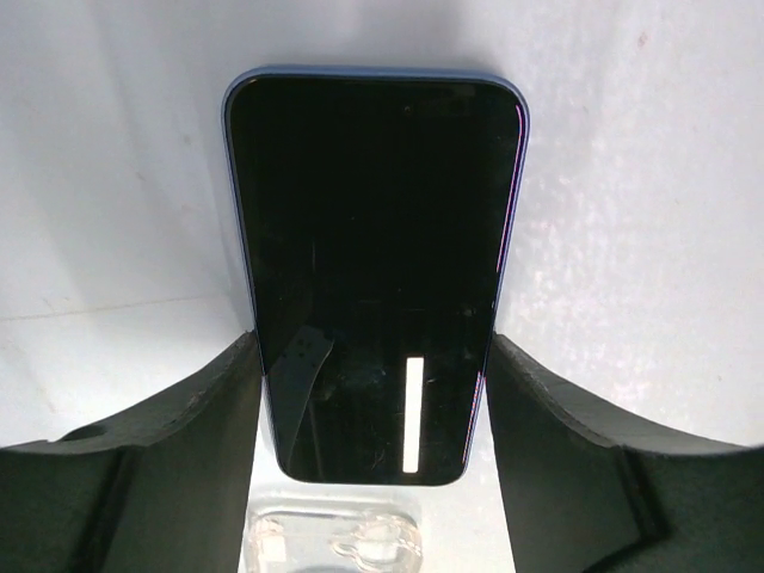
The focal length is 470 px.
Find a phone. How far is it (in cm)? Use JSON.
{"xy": [377, 176], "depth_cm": 11.2}
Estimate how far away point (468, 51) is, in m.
0.106
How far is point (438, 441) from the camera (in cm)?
16.3
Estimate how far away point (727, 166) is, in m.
0.121
